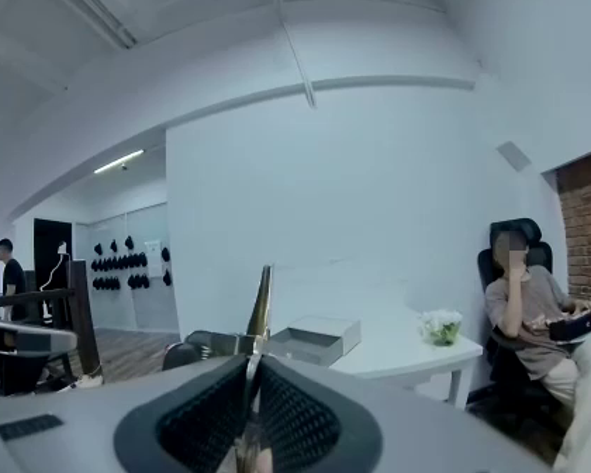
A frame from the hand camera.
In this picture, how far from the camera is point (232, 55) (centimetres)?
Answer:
132.6 cm, roughly.
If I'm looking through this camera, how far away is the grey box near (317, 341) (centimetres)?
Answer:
It's about 72.6 cm away.
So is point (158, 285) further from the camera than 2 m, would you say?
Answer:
Yes
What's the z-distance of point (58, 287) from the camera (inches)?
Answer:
I'd estimate 50.0 in.
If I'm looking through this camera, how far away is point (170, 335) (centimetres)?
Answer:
That's 329.2 cm.
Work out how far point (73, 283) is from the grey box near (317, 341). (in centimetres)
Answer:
I'd say 223.9 cm.
